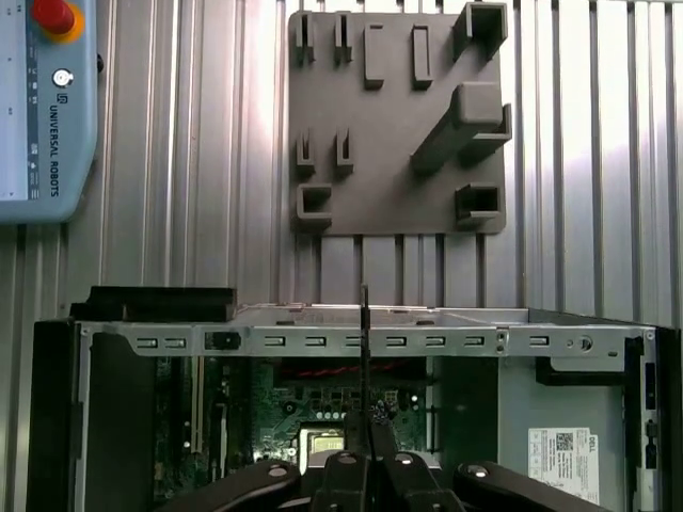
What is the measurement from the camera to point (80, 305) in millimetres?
242

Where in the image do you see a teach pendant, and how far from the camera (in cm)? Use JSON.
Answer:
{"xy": [47, 108], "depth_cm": 36.2}

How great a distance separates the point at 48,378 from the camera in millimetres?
222

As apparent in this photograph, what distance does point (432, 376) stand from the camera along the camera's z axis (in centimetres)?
39.5

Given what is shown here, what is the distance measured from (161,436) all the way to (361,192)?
0.940 feet

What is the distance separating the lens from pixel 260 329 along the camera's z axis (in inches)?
9.02

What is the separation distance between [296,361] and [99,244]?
0.857 feet

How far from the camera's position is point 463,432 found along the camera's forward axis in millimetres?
309

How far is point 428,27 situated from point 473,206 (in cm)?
17.7

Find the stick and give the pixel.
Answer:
[364,351]

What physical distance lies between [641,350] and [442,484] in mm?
203

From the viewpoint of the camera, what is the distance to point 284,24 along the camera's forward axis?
0.41m

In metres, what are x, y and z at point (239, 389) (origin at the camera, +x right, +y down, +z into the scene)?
(-0.081, 0.103, 0.339)

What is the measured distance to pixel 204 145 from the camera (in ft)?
1.32

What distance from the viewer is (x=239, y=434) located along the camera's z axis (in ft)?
1.11

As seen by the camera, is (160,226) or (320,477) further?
(160,226)

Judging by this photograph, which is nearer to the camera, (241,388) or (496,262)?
(241,388)

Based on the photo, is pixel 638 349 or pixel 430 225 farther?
pixel 430 225

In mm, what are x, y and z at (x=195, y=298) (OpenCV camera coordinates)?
(-88, 22, 257)
